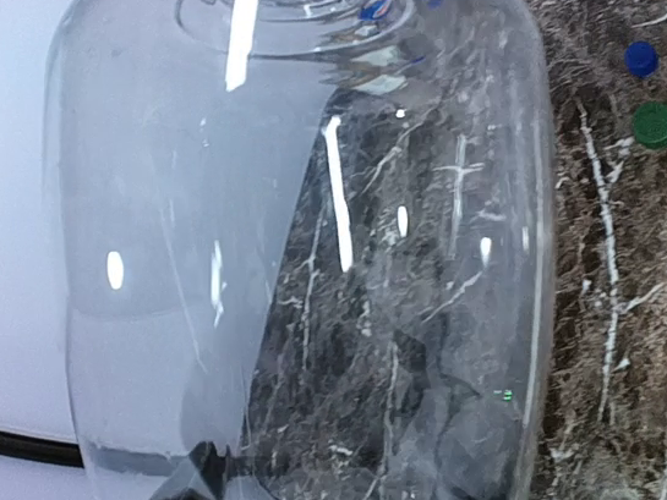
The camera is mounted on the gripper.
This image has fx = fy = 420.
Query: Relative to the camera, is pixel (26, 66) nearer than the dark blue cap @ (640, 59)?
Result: no
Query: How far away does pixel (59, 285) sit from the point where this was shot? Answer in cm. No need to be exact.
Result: 51 centimeters
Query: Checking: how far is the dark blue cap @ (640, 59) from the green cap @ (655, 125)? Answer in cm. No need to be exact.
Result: 7 centimeters
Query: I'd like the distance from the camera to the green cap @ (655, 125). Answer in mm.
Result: 262 millimeters
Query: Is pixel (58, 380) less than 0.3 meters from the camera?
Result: no
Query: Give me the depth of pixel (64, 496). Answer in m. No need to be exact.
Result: 0.42 meters
